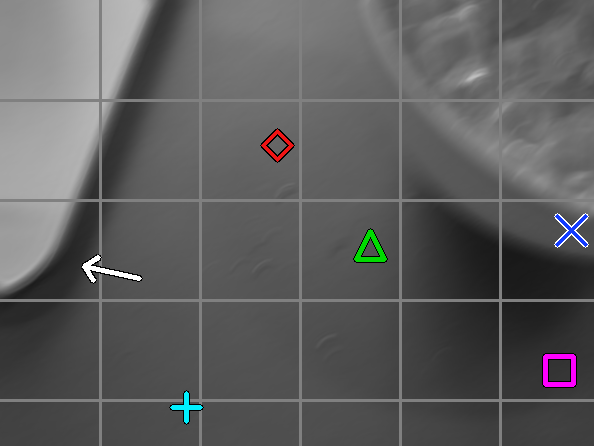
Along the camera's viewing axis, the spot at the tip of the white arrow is 24 cm out.
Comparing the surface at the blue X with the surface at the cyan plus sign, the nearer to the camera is the surface at the blue X.
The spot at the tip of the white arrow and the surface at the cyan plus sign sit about 7 cm from each other.
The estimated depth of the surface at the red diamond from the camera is 27 cm.
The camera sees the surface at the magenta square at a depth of 23 cm.
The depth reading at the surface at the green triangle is 25 cm.
